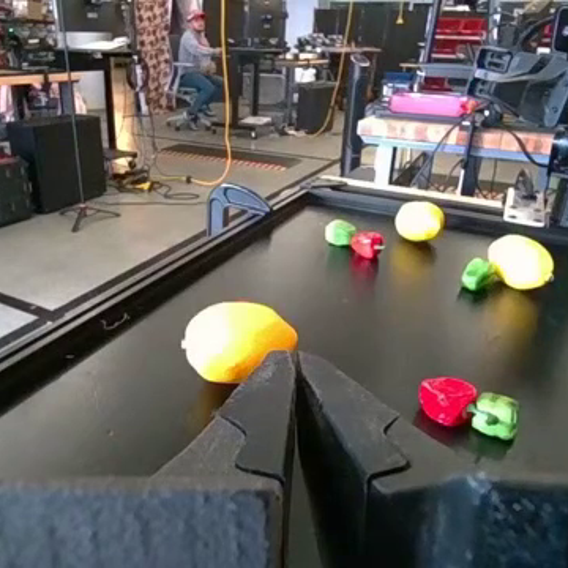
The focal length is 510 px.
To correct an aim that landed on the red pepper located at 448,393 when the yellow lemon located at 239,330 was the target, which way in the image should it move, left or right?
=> left
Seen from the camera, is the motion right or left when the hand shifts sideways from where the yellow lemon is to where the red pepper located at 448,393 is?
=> right
